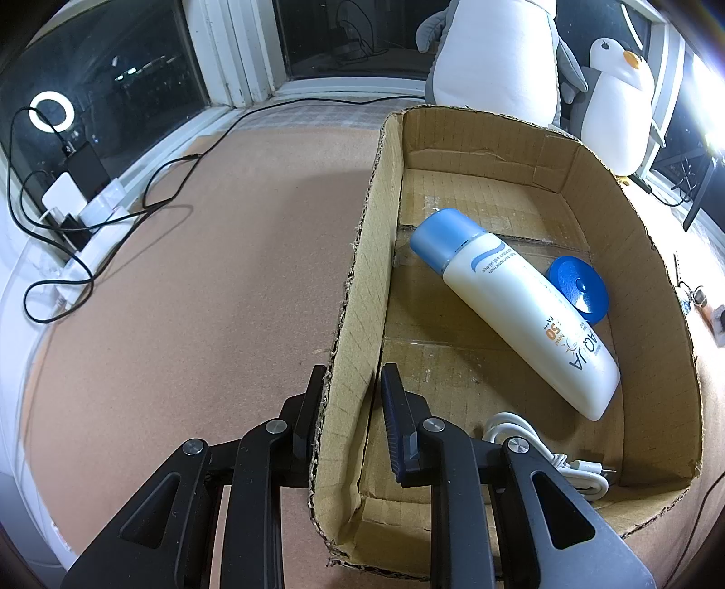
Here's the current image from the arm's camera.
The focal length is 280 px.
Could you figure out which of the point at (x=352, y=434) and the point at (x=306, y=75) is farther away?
The point at (x=306, y=75)

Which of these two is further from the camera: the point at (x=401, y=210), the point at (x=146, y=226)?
The point at (x=146, y=226)

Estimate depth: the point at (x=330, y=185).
~22.3 centimeters

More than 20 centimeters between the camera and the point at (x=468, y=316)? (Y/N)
N

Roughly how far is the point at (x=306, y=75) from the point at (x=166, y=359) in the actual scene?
~53.1 centimeters

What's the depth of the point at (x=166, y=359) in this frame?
~14.9 centimeters

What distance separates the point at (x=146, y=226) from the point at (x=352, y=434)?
~29.3 centimeters

